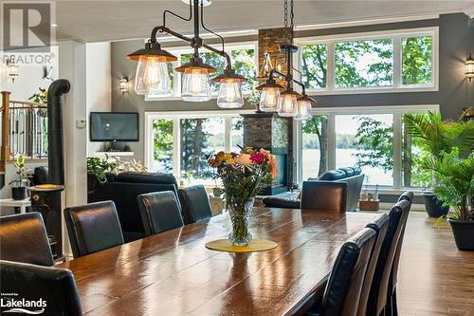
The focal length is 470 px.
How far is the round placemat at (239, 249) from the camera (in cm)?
257.2
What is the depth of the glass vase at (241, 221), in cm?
260.9
